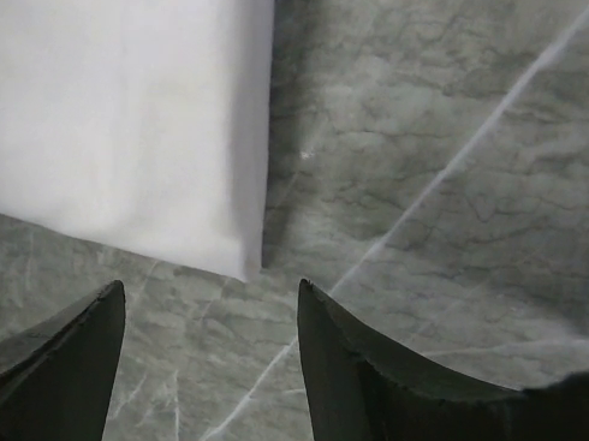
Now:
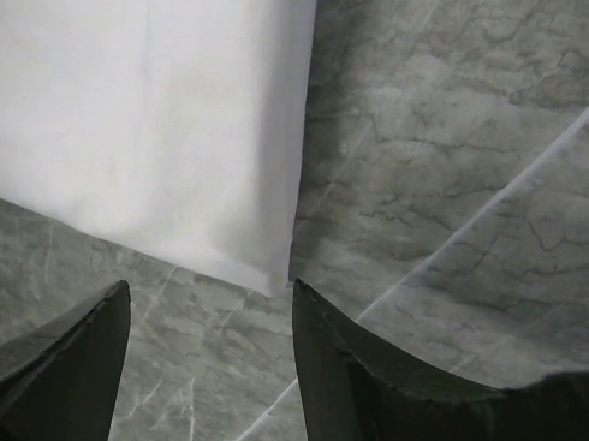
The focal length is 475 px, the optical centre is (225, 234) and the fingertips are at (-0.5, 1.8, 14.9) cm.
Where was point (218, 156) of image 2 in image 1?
[192, 153]
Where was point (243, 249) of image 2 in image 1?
[219, 239]
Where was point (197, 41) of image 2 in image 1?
[170, 50]
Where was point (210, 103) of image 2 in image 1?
[184, 105]
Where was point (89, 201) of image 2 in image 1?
[71, 204]
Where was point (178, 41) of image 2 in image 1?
[152, 50]
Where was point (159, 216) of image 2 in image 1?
[139, 214]
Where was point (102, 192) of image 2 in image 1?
[83, 195]
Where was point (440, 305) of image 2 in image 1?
[397, 278]
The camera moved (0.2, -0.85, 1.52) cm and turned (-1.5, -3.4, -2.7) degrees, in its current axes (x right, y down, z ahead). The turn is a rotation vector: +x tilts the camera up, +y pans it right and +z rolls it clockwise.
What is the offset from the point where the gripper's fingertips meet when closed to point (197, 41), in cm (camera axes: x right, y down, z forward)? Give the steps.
In image 1: (170, 50)
Lens distortion: small, but the shift is too small to rely on once the turn is undone
Depth by eye ≈ 13.4 cm
Right of the camera = (x - centre x) * depth / focal length = (197 - 225) * 13.4 / 475 = -0.8 cm
Down from the camera = (y - centre y) * depth / focal length = (41 - 234) * 13.4 / 475 = -5.4 cm
From the fingertips = (right, down, depth) - fingertips = (-0.8, -5.4, 13.4) - (-0.5, 1.8, 14.9) = (-0.3, -7.2, -1.5) cm
Would closing now pinch that exact spot? no
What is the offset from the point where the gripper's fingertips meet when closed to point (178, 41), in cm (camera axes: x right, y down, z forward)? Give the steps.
In image 1: (152, 50)
Lens distortion: small
Without the rotation = (152, 50) rotated by (1.5, 3.4, 2.7) degrees = (189, 34)
Shift in x = 189 - 178 = 11 px
Pixels from centre = 189 - 225 = -36 px
Depth = (focal length * move right - pixels from centre * move ahead) / shift = (475 * 0.2 - (-36) * 1.52) / 11 = (95 - (-54.72)) / 11 = 149.72 / 11 = 13.6 cm
Right of the camera = (x - centre x) * depth / focal length = (178 - 225) * 13.6 / 475 = -1.3 cm
Down from the camera = (y - centre y) * depth / focal length = (41 - 234) * 13.6 / 475 = -5.5 cm
From the fingertips = (right, down, depth) - fingertips = (-1.3, -5.5, 13.6) - (-0.5, 1.8, 14.9) = (-0.8, -7.3, -1.3) cm
Would closing now pinch that exact spot? no
